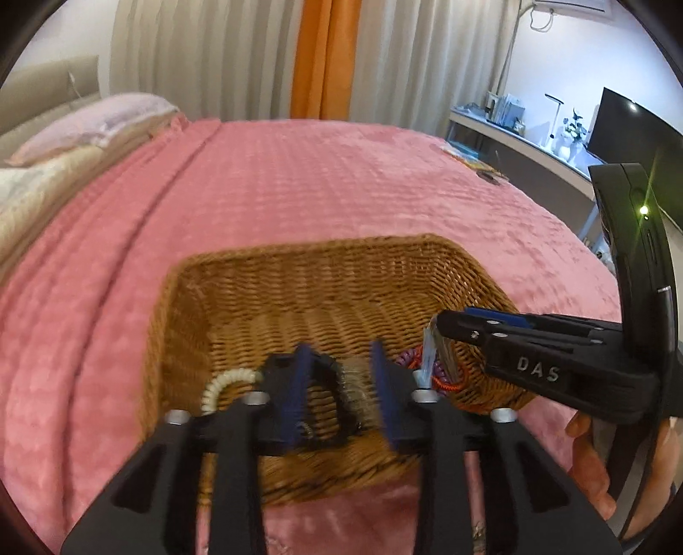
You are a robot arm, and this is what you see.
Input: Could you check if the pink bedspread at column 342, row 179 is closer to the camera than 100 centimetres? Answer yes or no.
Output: Yes
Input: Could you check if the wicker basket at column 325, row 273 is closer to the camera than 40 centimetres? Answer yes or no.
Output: Yes
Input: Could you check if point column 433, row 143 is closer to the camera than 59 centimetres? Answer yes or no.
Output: No
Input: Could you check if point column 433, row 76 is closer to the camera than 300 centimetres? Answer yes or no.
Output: Yes
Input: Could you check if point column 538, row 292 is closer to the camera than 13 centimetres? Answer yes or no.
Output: No
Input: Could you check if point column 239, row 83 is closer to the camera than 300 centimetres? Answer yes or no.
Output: Yes
